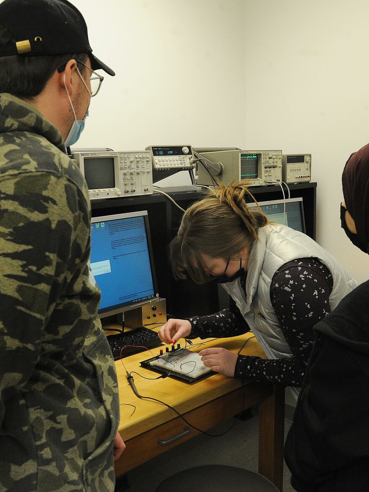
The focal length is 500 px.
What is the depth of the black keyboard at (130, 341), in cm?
180.7
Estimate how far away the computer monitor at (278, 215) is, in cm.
265.2
